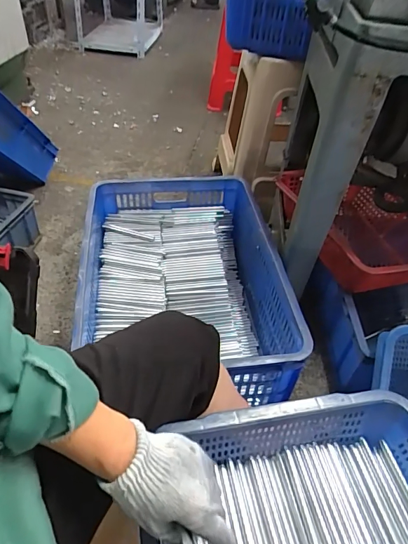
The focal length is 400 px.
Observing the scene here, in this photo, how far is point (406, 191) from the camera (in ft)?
3.210

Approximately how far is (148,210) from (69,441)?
0.878m

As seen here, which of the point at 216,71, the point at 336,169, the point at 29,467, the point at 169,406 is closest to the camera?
the point at 29,467

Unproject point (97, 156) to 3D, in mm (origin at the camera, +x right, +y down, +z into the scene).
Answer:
(-460, -496, 1719)

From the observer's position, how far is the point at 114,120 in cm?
204.4

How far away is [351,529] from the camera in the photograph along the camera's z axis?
455 mm

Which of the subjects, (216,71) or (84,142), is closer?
(84,142)

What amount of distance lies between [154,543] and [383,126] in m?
0.829

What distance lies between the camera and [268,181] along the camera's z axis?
1.329m

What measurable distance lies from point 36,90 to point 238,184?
1635mm

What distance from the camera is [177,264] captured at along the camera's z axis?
101.7 centimetres

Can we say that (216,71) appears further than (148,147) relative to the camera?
Yes

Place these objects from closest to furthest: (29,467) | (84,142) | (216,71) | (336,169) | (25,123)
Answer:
1. (29,467)
2. (336,169)
3. (25,123)
4. (84,142)
5. (216,71)

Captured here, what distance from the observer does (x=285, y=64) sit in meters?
1.138

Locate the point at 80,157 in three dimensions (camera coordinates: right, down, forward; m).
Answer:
(-0.529, -0.488, 1.708)

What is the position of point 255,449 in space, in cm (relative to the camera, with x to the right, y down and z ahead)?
(6.7, 22.9, 51.0)

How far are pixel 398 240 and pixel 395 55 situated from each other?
0.577m

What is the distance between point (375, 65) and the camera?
23.92 inches

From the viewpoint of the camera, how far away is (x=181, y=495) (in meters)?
0.337

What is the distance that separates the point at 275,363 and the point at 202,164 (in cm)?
128.8

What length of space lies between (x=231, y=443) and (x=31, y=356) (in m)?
0.293

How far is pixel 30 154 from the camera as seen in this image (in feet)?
4.504
